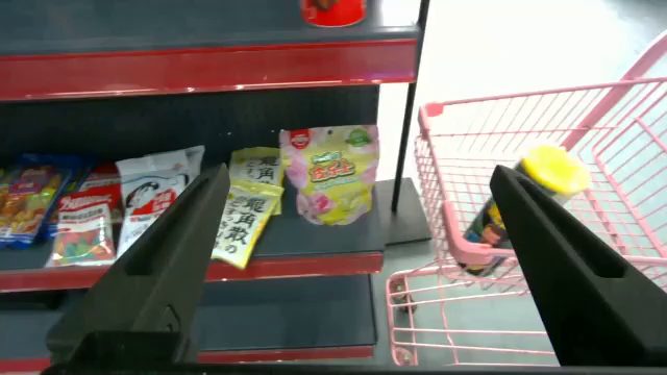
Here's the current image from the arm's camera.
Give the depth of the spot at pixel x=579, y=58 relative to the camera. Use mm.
Looks like 2114 millimetres.
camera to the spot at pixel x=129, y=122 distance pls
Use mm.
747 millimetres or so.
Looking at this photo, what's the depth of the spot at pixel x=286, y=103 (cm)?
Looks like 72.3 centimetres.
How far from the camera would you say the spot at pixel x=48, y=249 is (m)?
It's roughly 0.656 metres from the lens.
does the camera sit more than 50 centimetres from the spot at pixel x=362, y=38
no
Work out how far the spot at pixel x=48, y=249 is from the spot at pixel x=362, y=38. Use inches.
Best guess: 27.9 inches.
